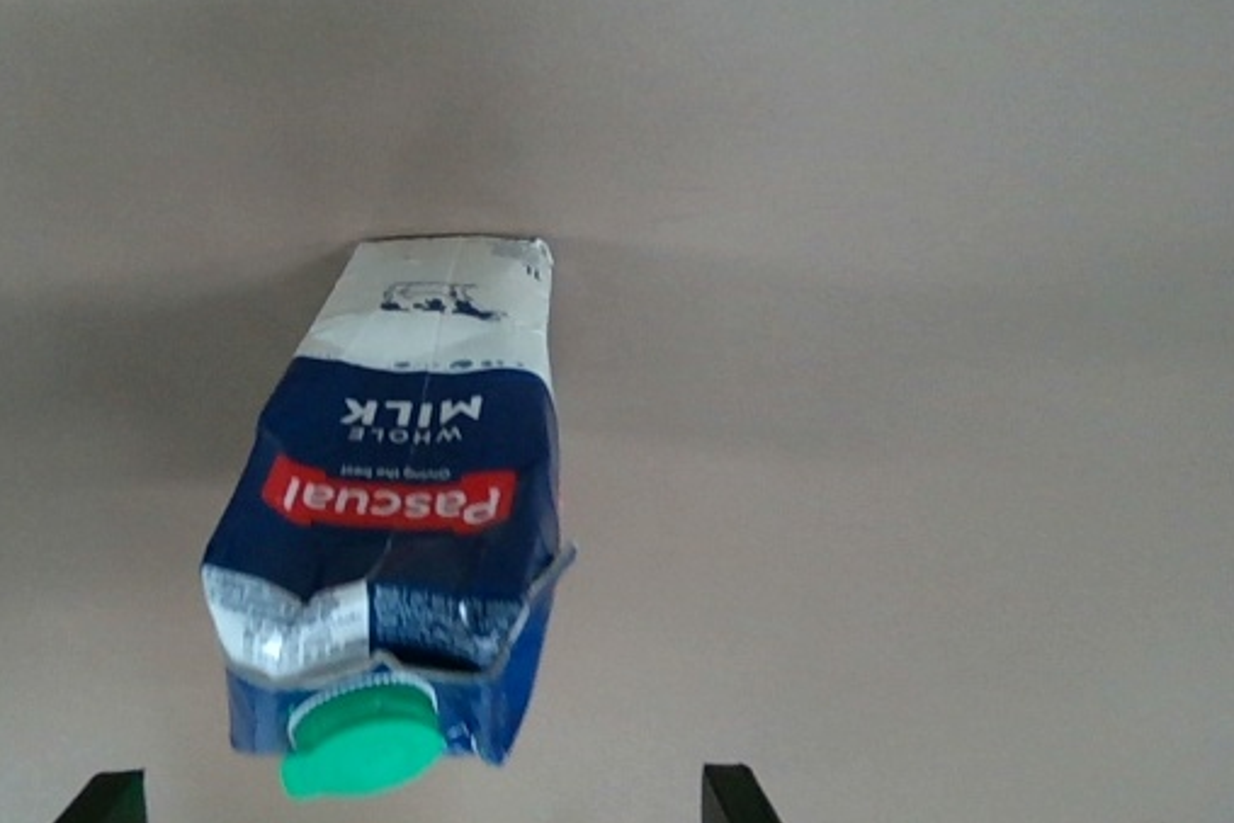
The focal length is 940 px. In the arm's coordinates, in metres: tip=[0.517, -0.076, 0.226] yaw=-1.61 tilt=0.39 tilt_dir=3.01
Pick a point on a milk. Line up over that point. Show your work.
Milk: at (399, 559)
Where the gripper would land: (436, 674)
Gap right in the image: about -0.008 m
Gap up in the image: about 0.020 m
Image right, in the arm's axes = (cos(yaw), sin(yaw)) = (cos(-1.61), sin(-1.61)) = (-0.039, -0.999)
Image up, in the arm's axes = (-sin(yaw), cos(yaw)) = (0.999, -0.039)
Move = gap right * image right + gap up * image up = -0.008 * (-0.039, -0.999) + 0.020 * (0.999, -0.039) = (0.020, 0.007) m
Target = tip + move = (0.517, -0.076) + (0.020, 0.007) = (0.537, -0.069) m
Length of the move = sqrt(0.020^2 + 0.007^2) = 0.021 m
Lined up already (within 0.02 m)? 0.021 >= 0.02, so no
